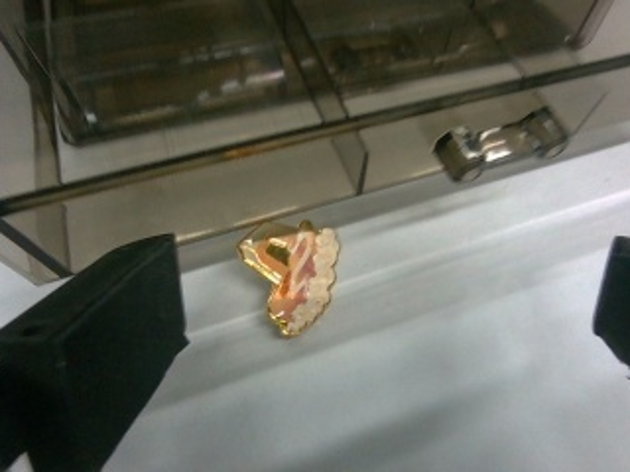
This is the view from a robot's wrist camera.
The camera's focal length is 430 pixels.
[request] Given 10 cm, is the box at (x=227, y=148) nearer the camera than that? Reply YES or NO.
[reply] YES
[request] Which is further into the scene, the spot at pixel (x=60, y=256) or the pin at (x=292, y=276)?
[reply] pin at (x=292, y=276)
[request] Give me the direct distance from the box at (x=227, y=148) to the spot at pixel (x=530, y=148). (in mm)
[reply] 75
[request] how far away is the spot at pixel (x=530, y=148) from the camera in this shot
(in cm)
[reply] 10.5
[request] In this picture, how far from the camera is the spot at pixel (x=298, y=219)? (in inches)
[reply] 5.8
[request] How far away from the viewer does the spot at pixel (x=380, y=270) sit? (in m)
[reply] 0.138
